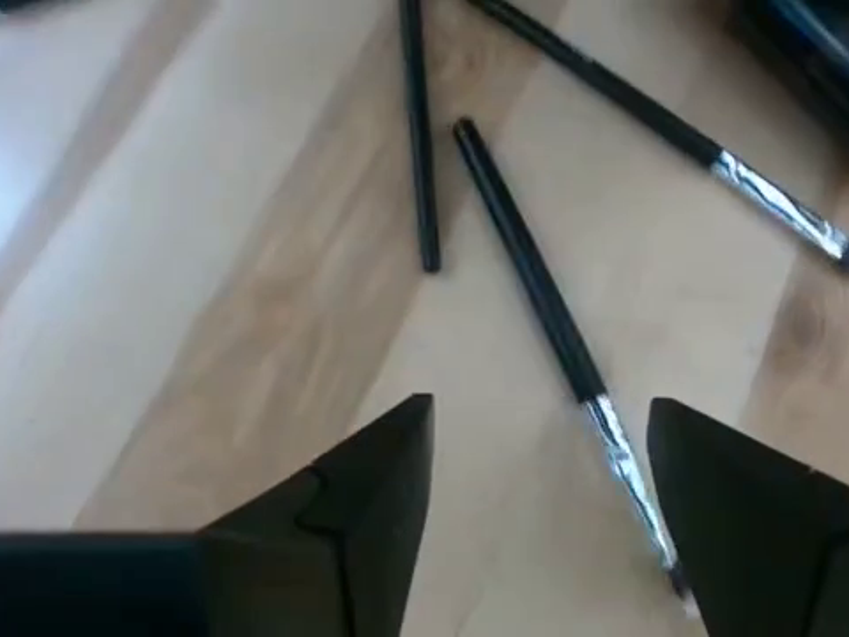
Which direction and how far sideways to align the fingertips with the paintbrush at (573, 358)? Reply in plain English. The side-to-side move that centers the gripper on the paintbrush at (573, 358) is 11 millimeters right.
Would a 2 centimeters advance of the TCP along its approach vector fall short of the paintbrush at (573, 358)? Yes.
